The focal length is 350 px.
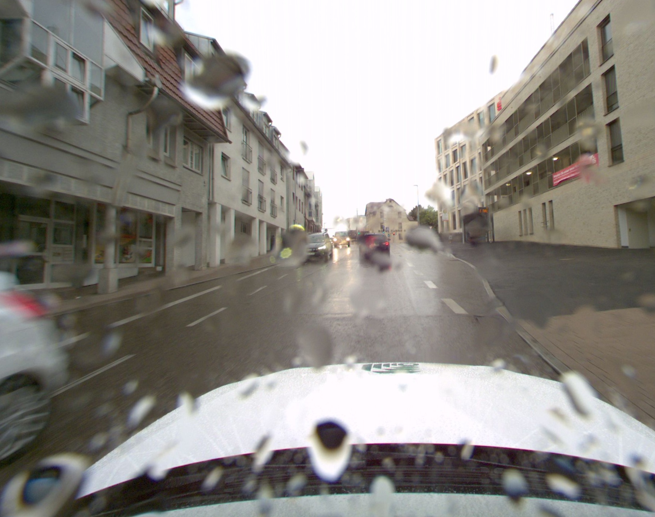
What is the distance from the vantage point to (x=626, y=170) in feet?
50.4

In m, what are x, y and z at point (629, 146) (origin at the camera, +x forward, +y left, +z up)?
(15.06, -15.17, 5.52)

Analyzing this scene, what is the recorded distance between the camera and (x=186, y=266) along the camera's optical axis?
761 inches

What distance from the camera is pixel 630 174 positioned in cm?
1517

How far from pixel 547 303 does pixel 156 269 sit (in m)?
16.3

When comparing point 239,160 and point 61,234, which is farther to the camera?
point 239,160

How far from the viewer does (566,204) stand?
69.1ft

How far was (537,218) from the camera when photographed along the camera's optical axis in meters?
25.2

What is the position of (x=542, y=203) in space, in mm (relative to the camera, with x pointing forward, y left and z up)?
(24168, -16347, 4103)

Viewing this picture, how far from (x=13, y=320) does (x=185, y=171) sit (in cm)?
1416

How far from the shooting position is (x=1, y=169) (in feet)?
29.1

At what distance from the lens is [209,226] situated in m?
18.5

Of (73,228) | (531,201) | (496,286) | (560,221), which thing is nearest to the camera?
(496,286)

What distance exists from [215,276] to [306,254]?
6.02m

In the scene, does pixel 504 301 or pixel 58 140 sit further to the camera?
pixel 58 140

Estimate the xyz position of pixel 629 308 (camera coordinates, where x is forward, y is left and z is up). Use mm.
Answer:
(5328, -5151, -874)

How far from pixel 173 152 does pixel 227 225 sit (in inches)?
252

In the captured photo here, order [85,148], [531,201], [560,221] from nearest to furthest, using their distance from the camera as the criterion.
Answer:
[85,148] → [560,221] → [531,201]

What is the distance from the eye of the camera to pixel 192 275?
15.5 meters

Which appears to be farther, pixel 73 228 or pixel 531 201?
pixel 531 201

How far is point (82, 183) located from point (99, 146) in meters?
1.16

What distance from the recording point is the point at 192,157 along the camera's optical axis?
654 inches

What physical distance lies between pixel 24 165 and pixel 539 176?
27985 millimetres
